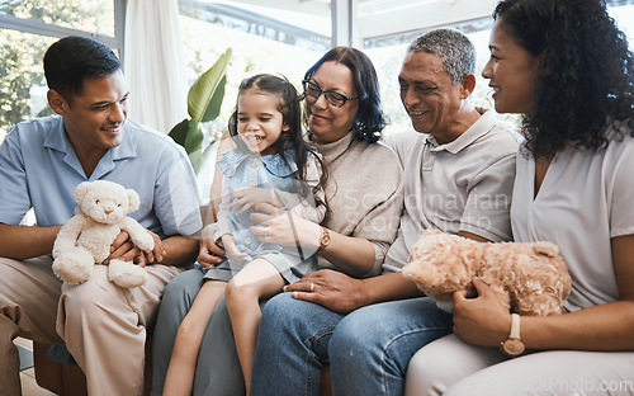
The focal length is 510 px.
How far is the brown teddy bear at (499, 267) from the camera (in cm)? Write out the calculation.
Edges: (402, 267), (571, 285)
Actual span ≈ 39.7 cm
Span in pixels = √((571 − 402)² + (285 − 267)²) = 170 px
Distance from the camera = focal length × actual span / span in pixels = 510 × 39.7 / 170 = 119.1 cm
